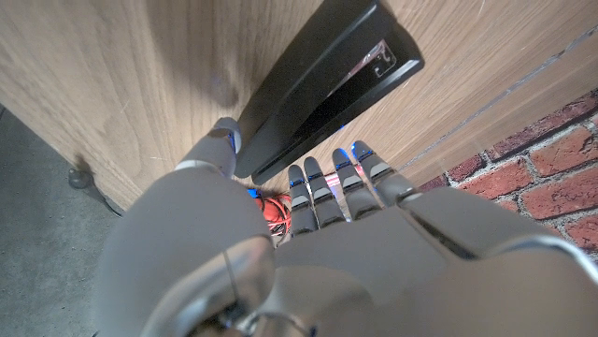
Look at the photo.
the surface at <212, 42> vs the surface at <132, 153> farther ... the surface at <132, 153>
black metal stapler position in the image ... <323, 87>
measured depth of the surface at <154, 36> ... 0.103 m
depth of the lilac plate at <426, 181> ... no lilac plate in this image
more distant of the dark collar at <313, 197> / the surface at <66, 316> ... dark collar not visible
